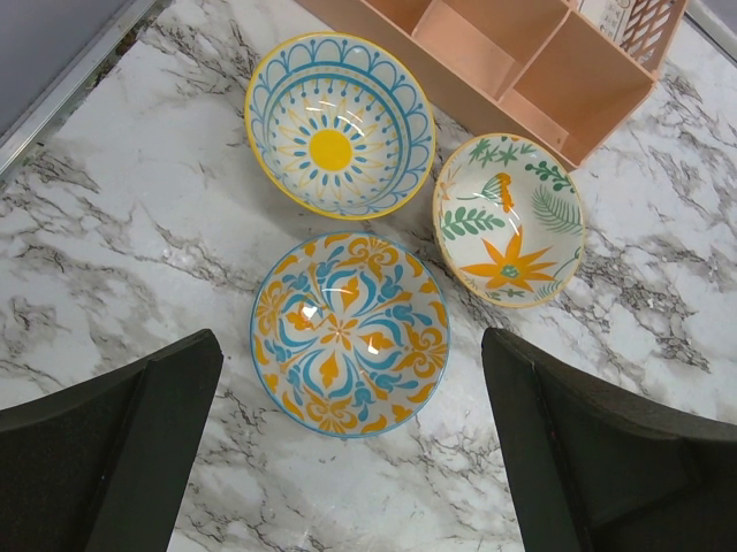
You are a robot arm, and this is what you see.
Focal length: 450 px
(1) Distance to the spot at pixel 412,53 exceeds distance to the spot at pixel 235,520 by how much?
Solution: 1.8 in.
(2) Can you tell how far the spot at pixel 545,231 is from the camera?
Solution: 13.6 in.
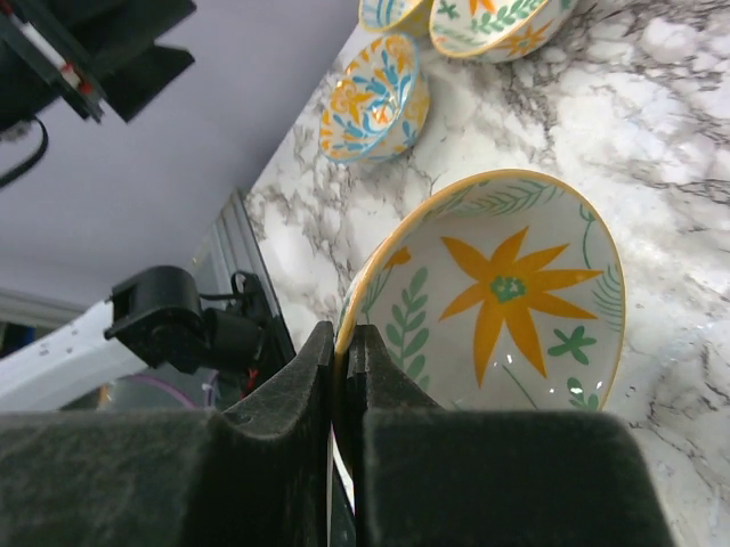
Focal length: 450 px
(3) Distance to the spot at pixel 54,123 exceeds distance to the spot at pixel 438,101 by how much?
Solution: 5.6 in.
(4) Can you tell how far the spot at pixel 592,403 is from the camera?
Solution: 6.9 in.
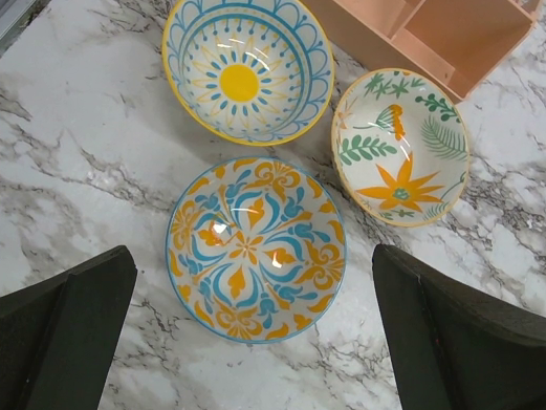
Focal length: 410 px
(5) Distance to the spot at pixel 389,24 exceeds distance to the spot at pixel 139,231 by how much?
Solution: 2.2 in.
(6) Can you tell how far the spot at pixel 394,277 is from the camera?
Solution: 4.9 in.
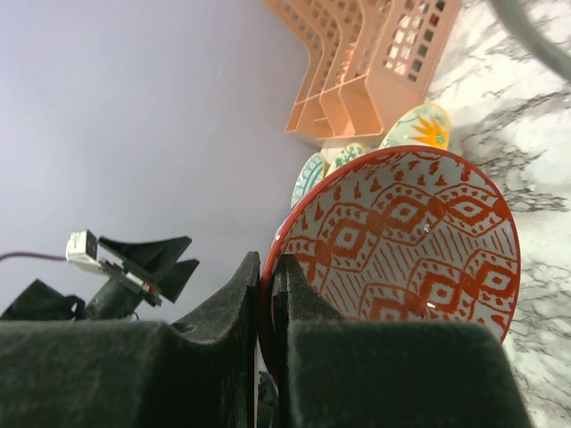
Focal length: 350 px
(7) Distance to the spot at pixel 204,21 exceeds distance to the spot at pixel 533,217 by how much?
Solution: 16.4 in.
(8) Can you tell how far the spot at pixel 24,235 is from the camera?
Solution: 26.5 in.
